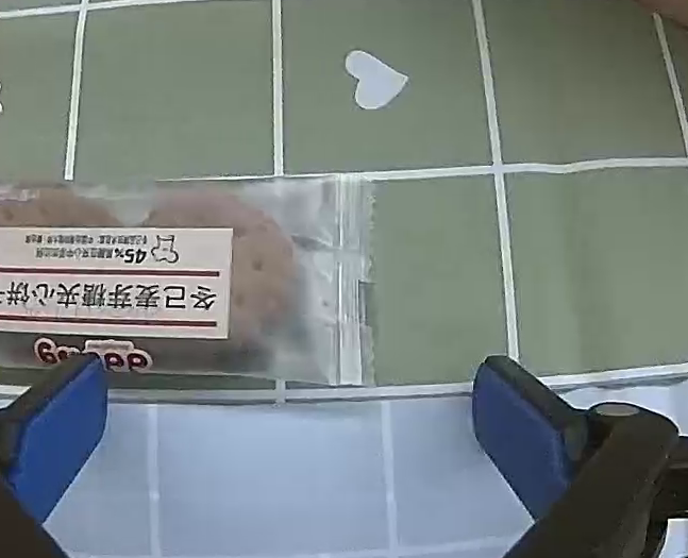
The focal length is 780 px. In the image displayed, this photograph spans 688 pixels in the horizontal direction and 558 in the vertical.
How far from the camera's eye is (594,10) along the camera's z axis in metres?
0.19

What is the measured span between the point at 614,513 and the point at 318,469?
3.96 inches

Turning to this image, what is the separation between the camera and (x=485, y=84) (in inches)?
7.35

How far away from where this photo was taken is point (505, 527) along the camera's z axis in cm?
16.5

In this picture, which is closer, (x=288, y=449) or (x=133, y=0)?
(x=288, y=449)

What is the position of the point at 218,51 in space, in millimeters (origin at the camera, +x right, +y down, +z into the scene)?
(-31, -56, 188)

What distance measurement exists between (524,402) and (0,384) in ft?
0.39

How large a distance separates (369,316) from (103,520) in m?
0.07

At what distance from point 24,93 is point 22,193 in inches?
1.09

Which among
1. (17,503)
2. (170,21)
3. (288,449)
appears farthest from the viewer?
(170,21)

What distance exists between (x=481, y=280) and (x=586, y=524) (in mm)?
106

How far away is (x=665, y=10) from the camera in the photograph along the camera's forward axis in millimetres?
190

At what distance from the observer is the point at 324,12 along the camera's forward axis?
0.19 m

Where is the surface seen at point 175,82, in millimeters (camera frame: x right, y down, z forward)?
(-41, -48, 186)

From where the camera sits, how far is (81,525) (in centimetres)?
16.3

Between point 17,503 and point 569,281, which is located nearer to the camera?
point 17,503

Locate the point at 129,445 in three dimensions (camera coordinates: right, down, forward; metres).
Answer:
(-0.046, 0.038, 0.168)

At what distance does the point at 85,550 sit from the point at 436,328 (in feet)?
0.30

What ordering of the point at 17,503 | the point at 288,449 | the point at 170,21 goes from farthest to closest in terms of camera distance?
the point at 170,21, the point at 288,449, the point at 17,503

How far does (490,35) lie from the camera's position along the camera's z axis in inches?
7.47

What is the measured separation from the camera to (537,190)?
0.593ft

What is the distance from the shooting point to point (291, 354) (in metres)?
0.17

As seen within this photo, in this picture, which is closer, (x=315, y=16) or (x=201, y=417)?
(x=201, y=417)
